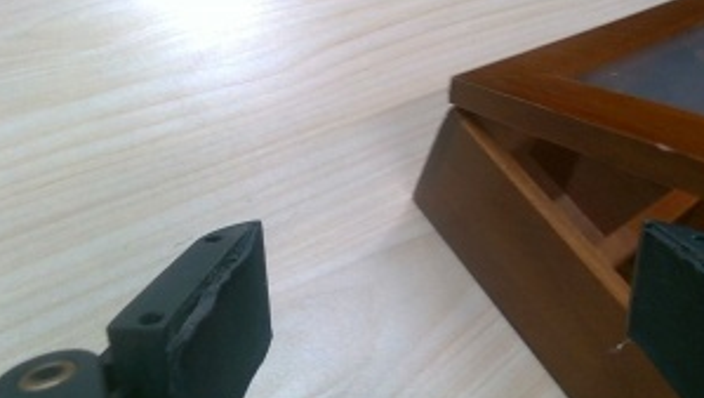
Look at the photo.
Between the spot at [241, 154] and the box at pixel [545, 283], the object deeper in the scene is the spot at [241, 154].
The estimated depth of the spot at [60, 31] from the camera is 23.5 cm.
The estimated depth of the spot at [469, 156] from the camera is 16.9 cm.
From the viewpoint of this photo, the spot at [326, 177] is 21.0 cm away.
